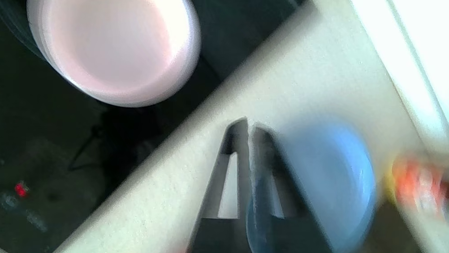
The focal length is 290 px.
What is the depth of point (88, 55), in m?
0.277
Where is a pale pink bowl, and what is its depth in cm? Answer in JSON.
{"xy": [114, 26], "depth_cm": 28.1}
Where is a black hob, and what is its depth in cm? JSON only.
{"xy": [39, 148], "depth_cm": 28.8}
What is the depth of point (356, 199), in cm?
43.2
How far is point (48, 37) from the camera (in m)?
0.264
